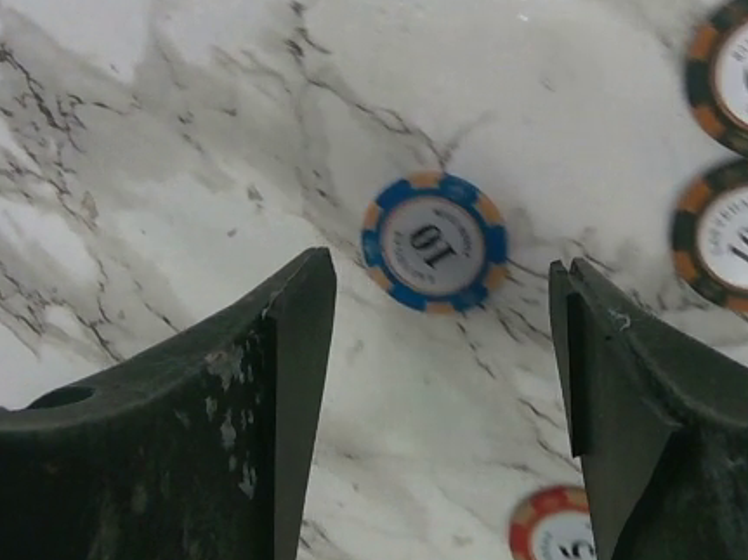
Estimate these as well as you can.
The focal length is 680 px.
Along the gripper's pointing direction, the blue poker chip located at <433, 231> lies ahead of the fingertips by 0.028 m.
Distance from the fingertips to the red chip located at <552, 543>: 0.110 m.
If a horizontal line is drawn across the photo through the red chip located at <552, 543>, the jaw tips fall above it.
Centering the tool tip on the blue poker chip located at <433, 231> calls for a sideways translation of 0.004 m left.
